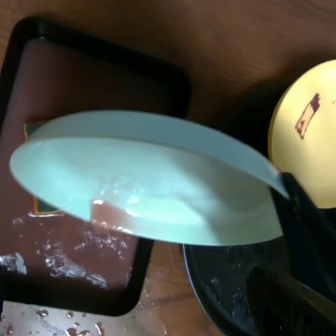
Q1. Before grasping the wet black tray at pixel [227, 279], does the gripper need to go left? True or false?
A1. False.

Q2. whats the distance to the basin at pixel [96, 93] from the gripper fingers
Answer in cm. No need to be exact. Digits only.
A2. 27

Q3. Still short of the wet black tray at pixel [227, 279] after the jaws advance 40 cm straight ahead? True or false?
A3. False.

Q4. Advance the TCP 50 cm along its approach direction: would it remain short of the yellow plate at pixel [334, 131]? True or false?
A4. False.

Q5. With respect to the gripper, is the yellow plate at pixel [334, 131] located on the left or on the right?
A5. right

